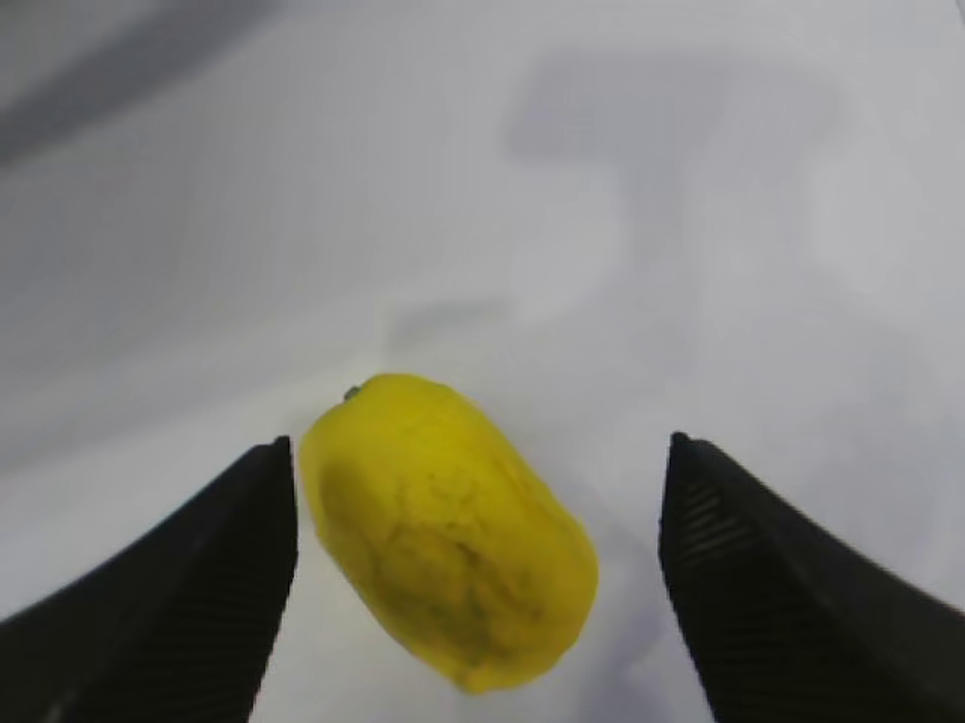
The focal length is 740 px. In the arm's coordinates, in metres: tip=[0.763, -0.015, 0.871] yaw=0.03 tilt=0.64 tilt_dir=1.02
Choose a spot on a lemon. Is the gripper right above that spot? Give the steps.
Lemon: pixel (460, 550)
Where the gripper would land: (440, 479)
Offset right in the image: about 0.004 m
Offset up in the image: about -0.013 m
Image right, in the arm's axes = (cos(yaw), sin(yaw)) = (cos(0.03), sin(0.03)) = (1.000, 0.030)
Image up, in the arm's axes = (-sin(yaw), cos(yaw)) = (-0.030, 1.000)
Move = offset right * image right + offset up * image up = 0.004 * (1.000, 0.030) + (-0.013) * (-0.030, 1.000) = (0.004, -0.013) m
Target = tip + move = (0.763, -0.015) + (0.004, -0.013) = (0.767, -0.028) m
Length of the move = sqrt(0.004^2 + (-0.013)^2) = 0.014 m
Lined up (within 0.02 m)? 0.014 < 0.02, so yes
